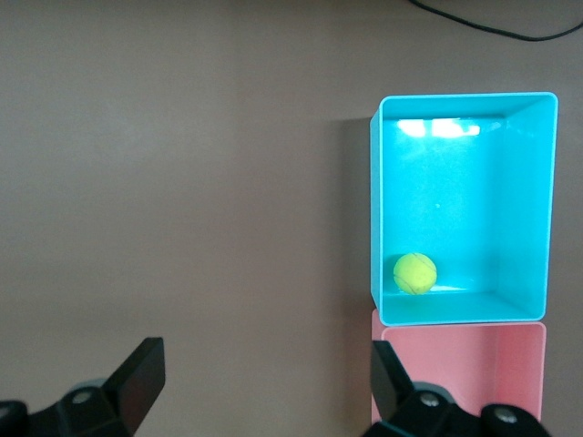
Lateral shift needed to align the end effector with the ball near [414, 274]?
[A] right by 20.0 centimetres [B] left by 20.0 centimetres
A
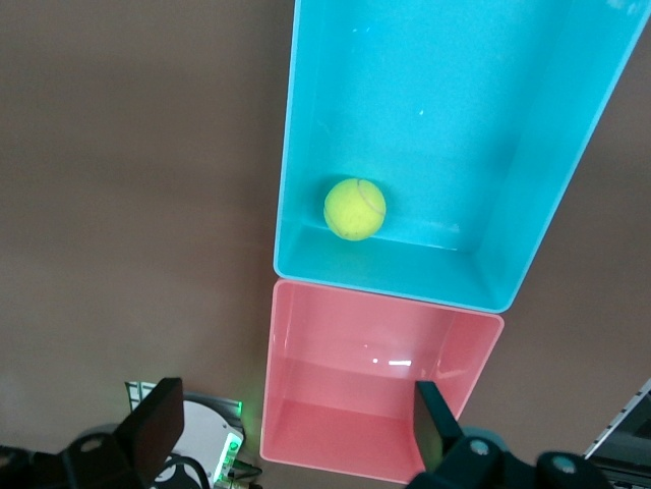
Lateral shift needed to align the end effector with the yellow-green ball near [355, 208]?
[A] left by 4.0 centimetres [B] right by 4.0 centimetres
B
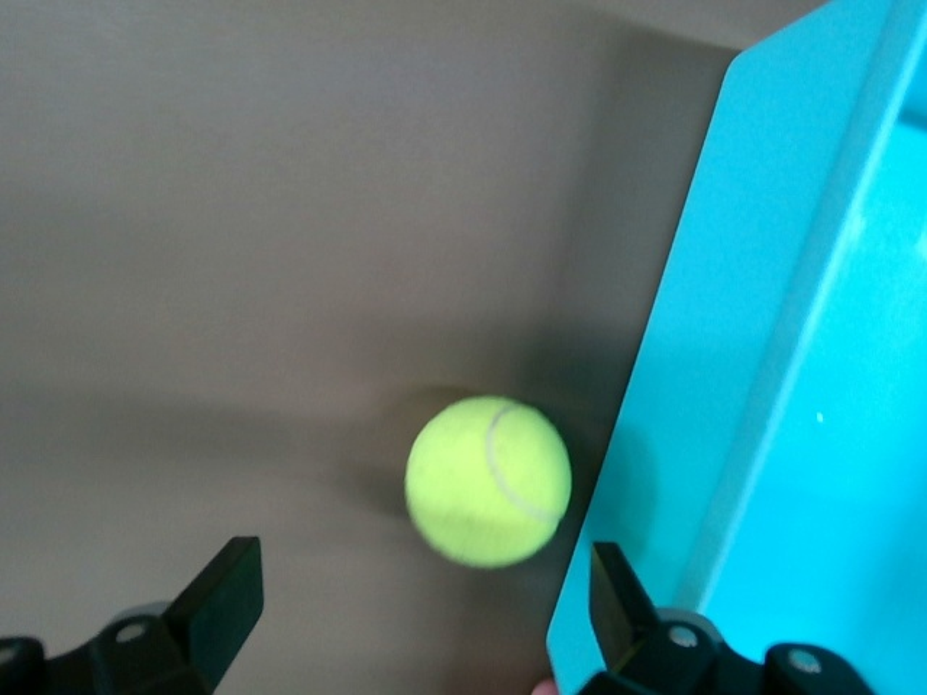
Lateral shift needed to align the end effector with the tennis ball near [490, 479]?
Right by 2.0 centimetres
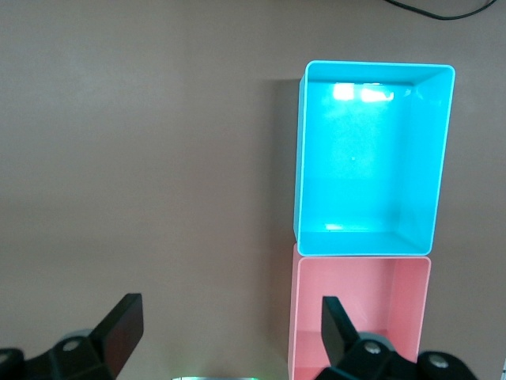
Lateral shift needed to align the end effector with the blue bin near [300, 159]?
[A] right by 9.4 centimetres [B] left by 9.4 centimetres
A
